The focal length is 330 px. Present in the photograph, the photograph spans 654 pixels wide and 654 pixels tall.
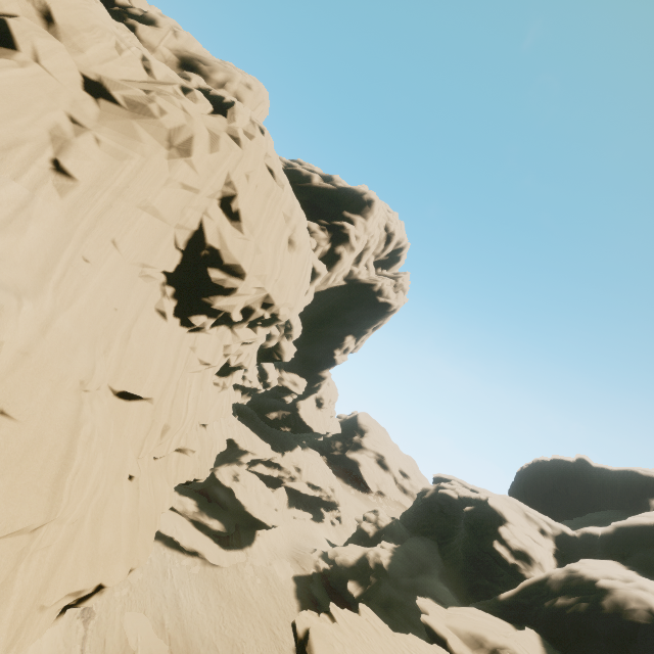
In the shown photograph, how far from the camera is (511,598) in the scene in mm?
28734

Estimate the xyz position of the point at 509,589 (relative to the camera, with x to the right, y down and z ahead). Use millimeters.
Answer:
(18408, 26452, 33000)

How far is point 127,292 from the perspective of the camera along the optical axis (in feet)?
39.8

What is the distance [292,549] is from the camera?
139 feet

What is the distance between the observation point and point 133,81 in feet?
48.7

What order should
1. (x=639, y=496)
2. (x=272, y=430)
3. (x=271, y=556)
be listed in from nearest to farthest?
(x=271, y=556) < (x=639, y=496) < (x=272, y=430)

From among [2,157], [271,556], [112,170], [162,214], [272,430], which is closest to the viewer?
[2,157]

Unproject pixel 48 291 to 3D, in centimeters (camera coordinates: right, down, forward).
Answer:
(-681, -86, 800)

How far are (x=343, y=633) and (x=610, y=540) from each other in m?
36.2

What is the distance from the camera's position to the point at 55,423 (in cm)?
666

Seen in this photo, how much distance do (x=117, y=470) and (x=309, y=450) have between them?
7357 centimetres

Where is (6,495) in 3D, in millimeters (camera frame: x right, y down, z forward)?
(-5197, 2727, 5305)

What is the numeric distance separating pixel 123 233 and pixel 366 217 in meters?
32.7

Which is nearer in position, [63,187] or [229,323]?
[63,187]

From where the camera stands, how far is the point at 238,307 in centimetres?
1684

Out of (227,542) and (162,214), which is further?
(227,542)

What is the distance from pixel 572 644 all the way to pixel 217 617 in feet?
89.0

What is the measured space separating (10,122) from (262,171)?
36.3 feet

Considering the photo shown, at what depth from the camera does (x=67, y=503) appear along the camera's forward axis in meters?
6.26

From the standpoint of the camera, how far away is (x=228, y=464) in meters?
41.1

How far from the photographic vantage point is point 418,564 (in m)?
36.6

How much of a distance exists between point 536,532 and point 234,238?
43788mm
